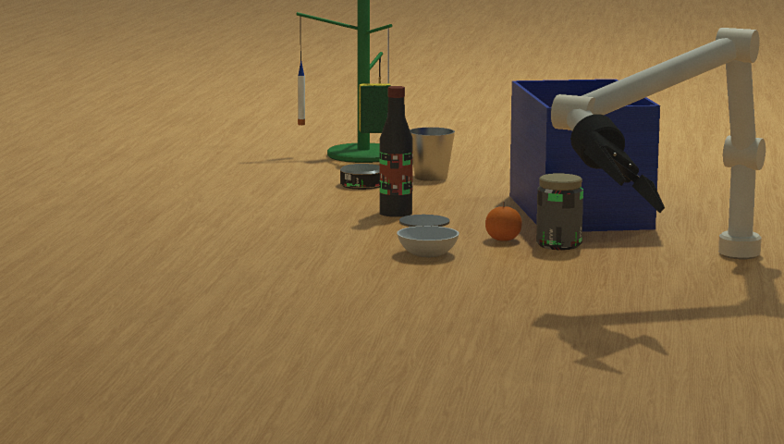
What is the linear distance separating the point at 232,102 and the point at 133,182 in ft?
3.12

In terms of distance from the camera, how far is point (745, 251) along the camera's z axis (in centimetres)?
308.6

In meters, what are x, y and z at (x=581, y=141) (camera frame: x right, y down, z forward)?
(0.280, -0.118, 2.768)

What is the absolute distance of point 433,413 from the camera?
7.648 ft

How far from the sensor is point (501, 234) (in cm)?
318.4

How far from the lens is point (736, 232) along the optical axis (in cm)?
309.6

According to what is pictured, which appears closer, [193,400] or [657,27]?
[193,400]

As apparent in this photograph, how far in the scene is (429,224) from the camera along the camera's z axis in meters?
3.31

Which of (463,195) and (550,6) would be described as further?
(550,6)

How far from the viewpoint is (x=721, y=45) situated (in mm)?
2953

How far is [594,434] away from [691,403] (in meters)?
0.18

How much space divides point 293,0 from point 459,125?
2.54 metres

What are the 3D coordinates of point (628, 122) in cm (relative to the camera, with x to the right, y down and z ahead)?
(40.8, -17.2, 324.5)

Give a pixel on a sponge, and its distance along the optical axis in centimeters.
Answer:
(373, 107), 380.8 centimeters

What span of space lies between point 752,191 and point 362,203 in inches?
30.09

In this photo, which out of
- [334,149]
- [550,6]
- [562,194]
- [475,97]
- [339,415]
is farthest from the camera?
[550,6]

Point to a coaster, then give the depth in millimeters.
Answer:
(424, 220), 3338 millimeters

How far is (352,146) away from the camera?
395.8 cm

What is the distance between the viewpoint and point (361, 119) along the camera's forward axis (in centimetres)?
381.1
